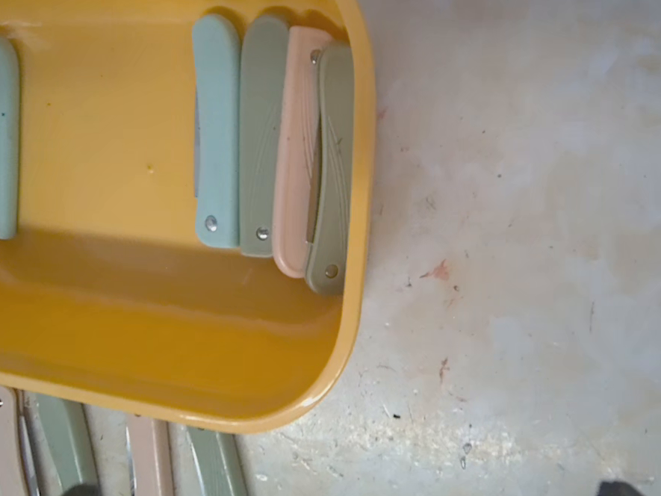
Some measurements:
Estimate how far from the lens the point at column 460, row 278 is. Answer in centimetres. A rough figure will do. 22 centimetres
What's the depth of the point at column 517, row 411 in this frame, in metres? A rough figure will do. 0.22 metres
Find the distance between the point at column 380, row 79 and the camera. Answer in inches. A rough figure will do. 8 inches
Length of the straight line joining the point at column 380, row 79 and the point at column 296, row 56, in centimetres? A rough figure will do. 4 centimetres
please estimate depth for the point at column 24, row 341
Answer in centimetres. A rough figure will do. 24 centimetres
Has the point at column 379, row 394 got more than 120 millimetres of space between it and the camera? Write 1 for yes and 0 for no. 1
